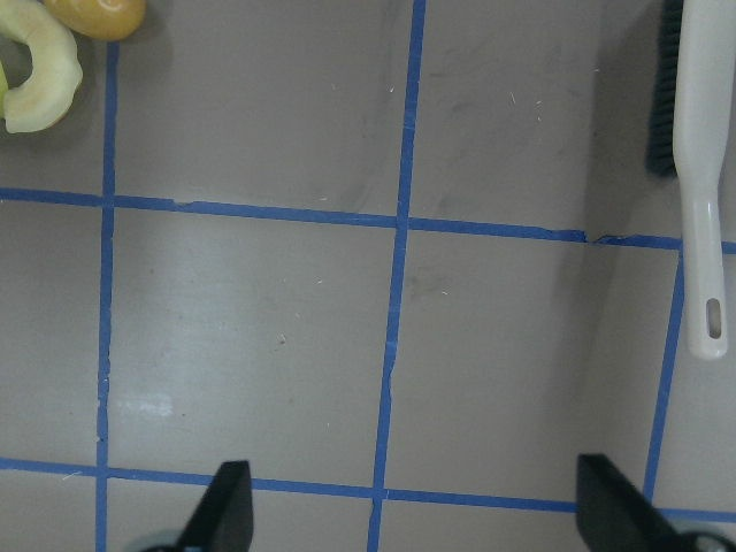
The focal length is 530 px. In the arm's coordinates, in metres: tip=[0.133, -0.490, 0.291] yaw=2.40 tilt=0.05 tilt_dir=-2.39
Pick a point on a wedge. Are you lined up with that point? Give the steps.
Wedge: at (40, 81)
Going straight down, the gripper lands at: (386, 327)
Error right in the image ≈ -0.257 m
Error up in the image ≈ 0.201 m
Image right, in the arm's axes = (cos(yaw), sin(yaw)) = (cos(2.40), sin(2.40)) = (-0.737, 0.675)
Image up, in the arm's axes = (-sin(yaw), cos(yaw)) = (-0.675, -0.737)
Move = error right × image right + error up × image up = -0.257 × (-0.737, 0.675) + 0.201 × (-0.675, -0.737) = (0.054, -0.322) m
Goal = tip + move = (0.133, -0.490) + (0.054, -0.322) = (0.187, -0.812) m
Distance to move = √(0.054² + (-0.322)²) = 0.326 m
Lined up (within 0.02 m)? 0.326 ≥ 0.02, so no
